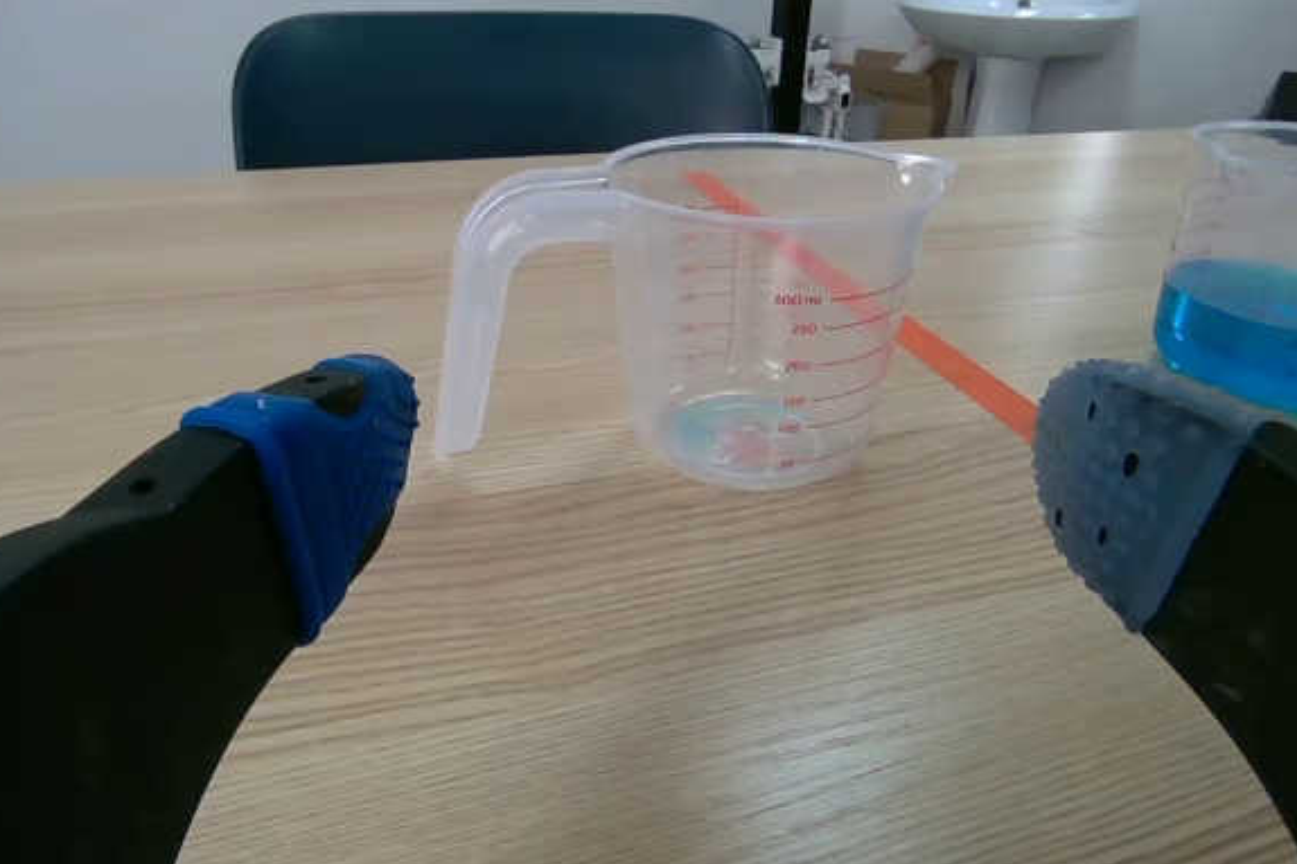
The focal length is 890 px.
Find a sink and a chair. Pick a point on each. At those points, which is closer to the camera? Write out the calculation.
Sink: pixel (1018, 14), depth ≈ 213.2 cm
Chair: pixel (499, 77), depth ≈ 73.7 cm
Depths: 73.7 < 213.2
Answer: chair
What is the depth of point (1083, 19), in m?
2.106
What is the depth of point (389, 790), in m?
0.169
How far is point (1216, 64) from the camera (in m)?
2.265
